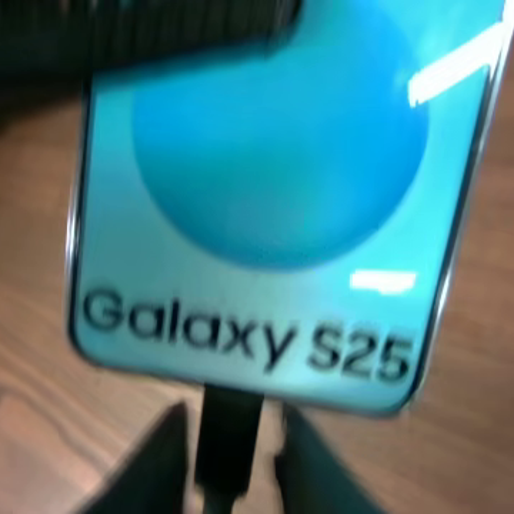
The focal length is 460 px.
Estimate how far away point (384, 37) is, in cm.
7.3
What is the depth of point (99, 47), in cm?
7.3
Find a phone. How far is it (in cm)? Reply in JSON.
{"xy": [277, 169], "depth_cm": 8.0}
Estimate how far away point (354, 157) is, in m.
0.08
